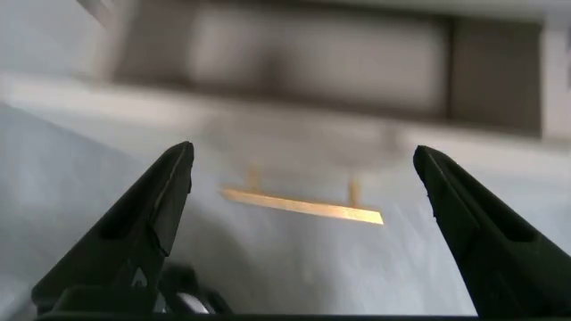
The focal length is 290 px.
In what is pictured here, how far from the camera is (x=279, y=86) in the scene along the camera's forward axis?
1.153ft

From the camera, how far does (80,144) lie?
2.436ft

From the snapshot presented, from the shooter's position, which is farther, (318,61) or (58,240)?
(58,240)

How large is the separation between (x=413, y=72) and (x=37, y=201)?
2.881 feet

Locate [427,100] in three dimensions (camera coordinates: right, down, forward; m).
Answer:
(0.164, -0.068, 0.334)

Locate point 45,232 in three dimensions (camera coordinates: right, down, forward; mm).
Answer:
(-581, 178, 705)

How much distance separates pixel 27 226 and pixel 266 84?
0.753 metres

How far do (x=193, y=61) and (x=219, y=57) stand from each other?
34mm

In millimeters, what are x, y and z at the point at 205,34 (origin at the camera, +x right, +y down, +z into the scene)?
(-99, -157, 364)

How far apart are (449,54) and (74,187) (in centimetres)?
82.7

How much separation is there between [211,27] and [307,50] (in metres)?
0.125

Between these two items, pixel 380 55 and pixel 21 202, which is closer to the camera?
pixel 380 55

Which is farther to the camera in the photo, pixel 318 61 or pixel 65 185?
pixel 65 185

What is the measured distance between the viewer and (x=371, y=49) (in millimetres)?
348

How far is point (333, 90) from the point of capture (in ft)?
1.135

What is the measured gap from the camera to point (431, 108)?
0.332 metres

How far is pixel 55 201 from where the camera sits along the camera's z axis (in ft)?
2.346

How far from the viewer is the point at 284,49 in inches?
14.01

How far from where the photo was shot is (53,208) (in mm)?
712

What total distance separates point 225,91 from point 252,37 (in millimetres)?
76

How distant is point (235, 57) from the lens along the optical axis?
0.360m
